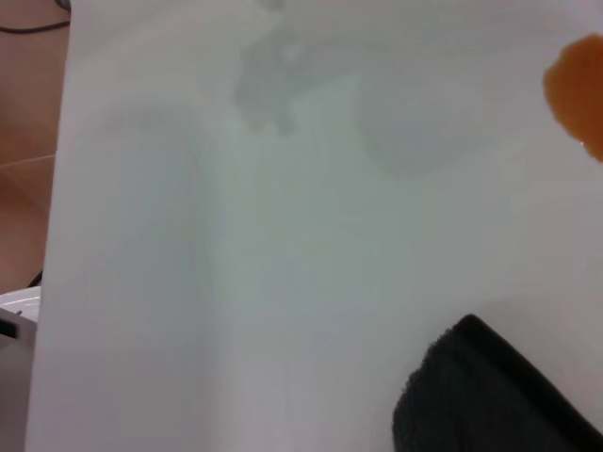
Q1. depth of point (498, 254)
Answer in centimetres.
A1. 23.0 cm.

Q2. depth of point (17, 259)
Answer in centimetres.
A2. 144.6 cm.

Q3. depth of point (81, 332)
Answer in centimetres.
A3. 24.2 cm.

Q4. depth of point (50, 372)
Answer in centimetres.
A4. 23.7 cm.

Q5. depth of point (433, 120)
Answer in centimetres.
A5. 26.0 cm.

